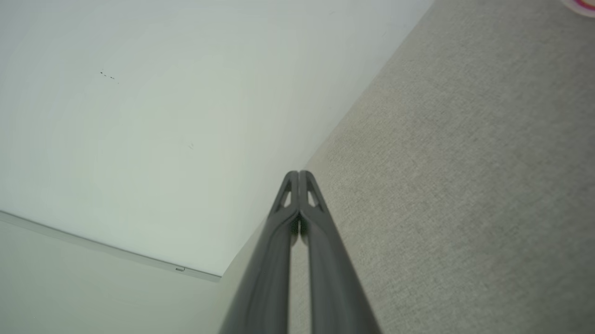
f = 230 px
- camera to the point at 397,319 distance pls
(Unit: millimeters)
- 162 mm
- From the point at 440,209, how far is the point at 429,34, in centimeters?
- 24.6 cm
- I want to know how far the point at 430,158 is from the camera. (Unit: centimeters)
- 19.6 cm
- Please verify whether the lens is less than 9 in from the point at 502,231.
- yep
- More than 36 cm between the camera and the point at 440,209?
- nope
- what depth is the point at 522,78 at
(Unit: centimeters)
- 15.7 cm
